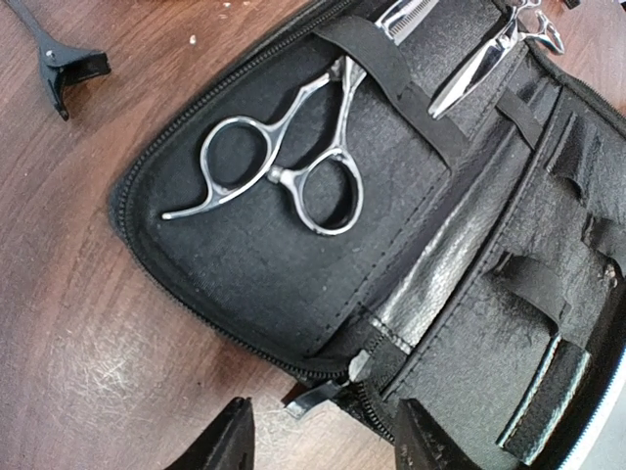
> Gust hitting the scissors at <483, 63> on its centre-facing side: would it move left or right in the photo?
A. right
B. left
A.
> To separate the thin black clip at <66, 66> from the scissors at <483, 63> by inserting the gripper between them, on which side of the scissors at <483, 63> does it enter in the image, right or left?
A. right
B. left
B.
